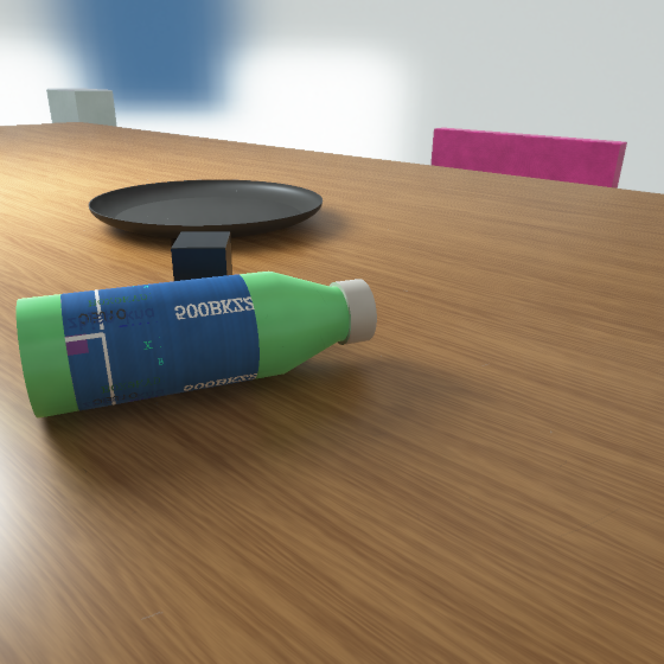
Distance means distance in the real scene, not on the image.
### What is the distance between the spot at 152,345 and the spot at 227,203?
393 millimeters

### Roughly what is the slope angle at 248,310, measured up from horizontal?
49 deg

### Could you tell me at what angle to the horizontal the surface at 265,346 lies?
89 deg

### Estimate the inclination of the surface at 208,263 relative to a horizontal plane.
90 deg

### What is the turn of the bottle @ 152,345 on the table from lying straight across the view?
23 deg

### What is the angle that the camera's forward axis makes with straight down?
66 deg

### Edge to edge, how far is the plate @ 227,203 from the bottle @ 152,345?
181 millimeters

